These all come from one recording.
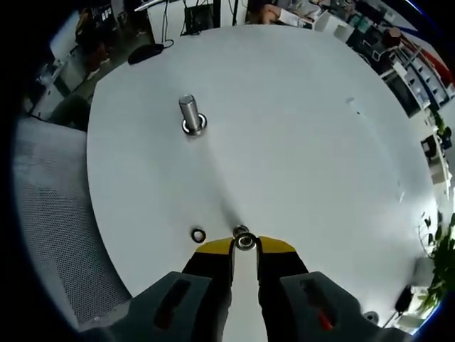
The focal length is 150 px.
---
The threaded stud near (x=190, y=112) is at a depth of 15.4 centimeters.
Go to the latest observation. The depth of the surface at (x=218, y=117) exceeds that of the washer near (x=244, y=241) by 9.6 centimeters.
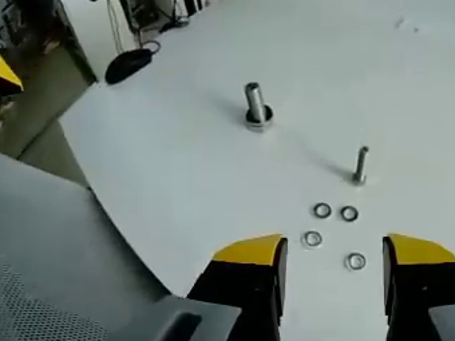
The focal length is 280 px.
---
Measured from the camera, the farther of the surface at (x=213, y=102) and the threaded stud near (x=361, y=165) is the surface at (x=213, y=102).
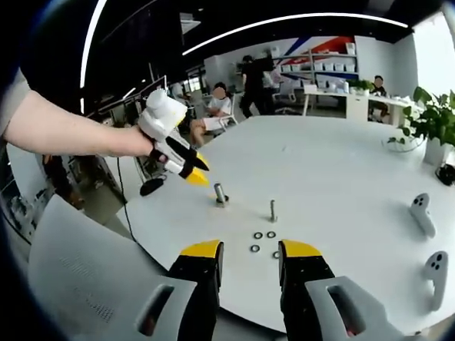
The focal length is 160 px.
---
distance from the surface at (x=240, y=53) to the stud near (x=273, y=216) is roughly 633.9 centimeters
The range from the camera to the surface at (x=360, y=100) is 181.4 centimeters.
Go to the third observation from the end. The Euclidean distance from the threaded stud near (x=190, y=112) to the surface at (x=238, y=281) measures 21.3 centimeters.
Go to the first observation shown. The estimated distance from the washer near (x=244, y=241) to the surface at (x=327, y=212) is 14.6 centimeters.
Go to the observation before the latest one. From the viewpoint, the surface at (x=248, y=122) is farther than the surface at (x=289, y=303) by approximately 10.7 centimeters.
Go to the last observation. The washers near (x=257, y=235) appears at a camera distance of 31.2 centimeters.
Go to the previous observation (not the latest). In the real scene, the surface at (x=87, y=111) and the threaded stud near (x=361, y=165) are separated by 47.2 centimeters, point to point.
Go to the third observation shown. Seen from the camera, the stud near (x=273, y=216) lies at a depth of 32.7 centimeters.
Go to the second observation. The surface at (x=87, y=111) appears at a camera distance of 48.4 centimeters.
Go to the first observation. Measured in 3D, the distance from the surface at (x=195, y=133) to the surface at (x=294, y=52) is 37.3 centimeters.
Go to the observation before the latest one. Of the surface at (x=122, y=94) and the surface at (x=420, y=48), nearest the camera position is the surface at (x=420, y=48).
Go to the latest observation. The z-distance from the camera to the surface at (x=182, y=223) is 39.1 centimeters.
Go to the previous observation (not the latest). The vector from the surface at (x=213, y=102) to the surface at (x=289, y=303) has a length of 28.4 centimeters.
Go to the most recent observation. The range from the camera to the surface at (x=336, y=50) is 307.3 centimeters.
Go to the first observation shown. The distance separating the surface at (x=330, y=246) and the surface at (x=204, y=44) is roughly 50.5 centimeters.
